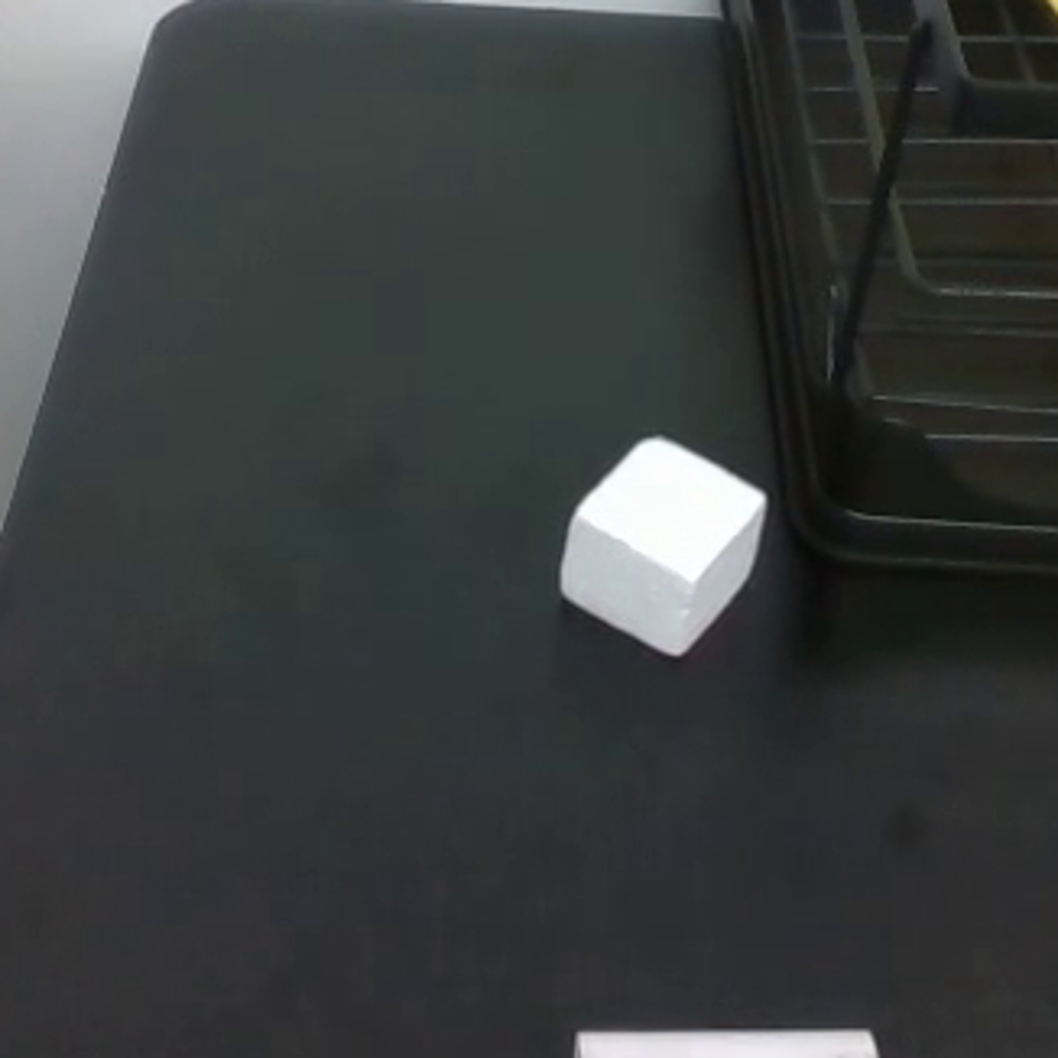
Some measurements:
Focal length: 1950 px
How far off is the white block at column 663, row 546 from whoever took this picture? 44.1 centimetres.
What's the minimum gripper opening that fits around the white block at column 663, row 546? 4.3 centimetres.
